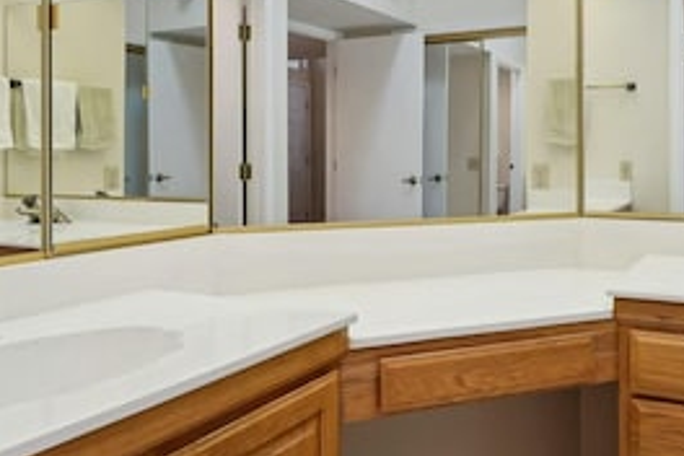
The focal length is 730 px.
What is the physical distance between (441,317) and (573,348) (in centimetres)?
34

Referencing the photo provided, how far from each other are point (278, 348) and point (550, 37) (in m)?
1.44

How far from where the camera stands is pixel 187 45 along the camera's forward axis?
77.6 inches

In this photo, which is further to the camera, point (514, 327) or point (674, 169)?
point (674, 169)

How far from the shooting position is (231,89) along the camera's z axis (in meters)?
2.05

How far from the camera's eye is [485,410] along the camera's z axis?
7.77 feet

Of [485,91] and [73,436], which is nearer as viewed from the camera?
[73,436]

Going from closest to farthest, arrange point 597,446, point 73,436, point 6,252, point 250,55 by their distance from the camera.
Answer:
1. point 73,436
2. point 6,252
3. point 250,55
4. point 597,446

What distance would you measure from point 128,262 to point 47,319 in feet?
0.86

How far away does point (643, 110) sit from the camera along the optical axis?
2203 millimetres

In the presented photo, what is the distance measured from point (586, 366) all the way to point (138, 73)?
135 centimetres

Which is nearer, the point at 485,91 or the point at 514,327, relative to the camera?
the point at 514,327

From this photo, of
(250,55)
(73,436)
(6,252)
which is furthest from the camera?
(250,55)

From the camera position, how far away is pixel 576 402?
7.93 feet

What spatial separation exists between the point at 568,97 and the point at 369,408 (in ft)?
3.97

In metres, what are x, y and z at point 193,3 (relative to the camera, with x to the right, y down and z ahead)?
(-0.39, -0.61, 1.97)

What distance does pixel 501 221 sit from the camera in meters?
2.27

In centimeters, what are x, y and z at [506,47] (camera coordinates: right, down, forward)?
(53, -58, 224)

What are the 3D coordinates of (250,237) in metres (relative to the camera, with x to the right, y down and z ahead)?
(-0.24, 0.02, 2.11)

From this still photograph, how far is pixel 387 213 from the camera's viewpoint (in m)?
2.21

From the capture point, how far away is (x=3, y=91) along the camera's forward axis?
1.62 metres

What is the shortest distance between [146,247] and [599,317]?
3.74ft

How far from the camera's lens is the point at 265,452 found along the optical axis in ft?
4.55
